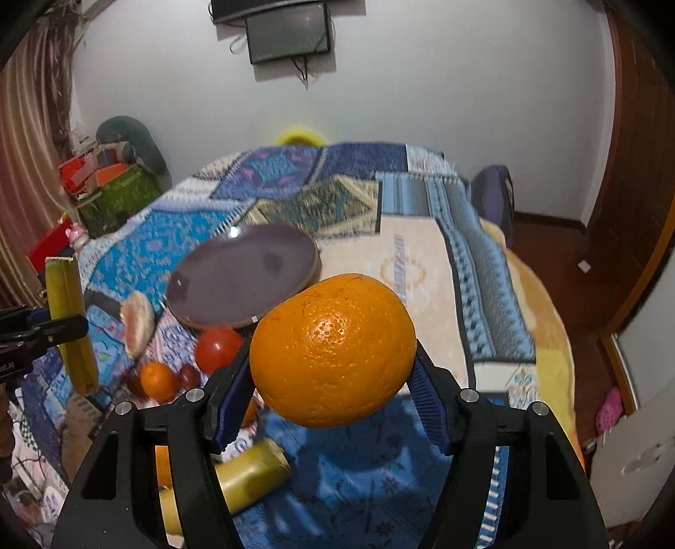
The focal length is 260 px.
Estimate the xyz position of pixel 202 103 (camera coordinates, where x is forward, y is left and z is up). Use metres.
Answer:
(1.080, 0.710, 0.981)

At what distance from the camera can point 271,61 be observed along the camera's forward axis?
90.7 cm

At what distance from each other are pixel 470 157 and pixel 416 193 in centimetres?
109.7

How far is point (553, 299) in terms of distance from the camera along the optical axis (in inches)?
37.16

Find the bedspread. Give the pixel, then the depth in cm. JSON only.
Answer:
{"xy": [422, 262], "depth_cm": 30.1}

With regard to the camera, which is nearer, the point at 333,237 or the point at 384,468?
the point at 384,468

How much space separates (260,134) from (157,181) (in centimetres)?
80.6

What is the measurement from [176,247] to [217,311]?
0.632 feet

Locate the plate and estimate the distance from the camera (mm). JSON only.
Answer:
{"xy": [220, 291], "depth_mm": 291}

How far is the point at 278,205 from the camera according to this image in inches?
18.34

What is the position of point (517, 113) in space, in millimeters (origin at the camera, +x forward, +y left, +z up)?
(933, -1033, 915)

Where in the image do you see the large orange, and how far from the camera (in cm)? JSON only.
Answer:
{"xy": [333, 350], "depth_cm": 8.1}

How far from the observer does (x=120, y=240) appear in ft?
1.23

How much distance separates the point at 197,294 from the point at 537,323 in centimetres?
41.0

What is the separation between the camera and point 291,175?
0.55 m

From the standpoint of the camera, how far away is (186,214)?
47.3cm

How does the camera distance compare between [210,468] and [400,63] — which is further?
[400,63]

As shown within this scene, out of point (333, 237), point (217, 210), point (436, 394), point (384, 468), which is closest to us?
point (436, 394)

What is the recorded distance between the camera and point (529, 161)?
110.6cm

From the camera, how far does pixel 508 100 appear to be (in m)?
0.90
